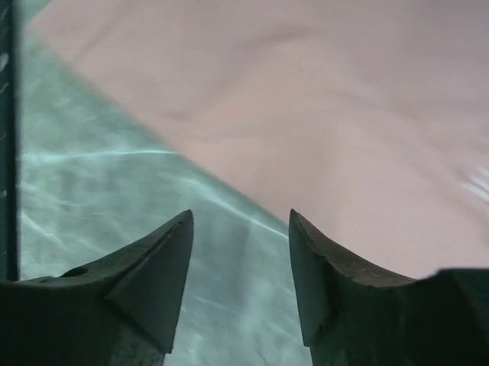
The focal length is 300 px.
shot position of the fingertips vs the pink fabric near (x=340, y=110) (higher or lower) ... lower
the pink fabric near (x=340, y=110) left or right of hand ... right
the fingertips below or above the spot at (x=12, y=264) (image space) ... above
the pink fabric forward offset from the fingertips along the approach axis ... 3.1 in
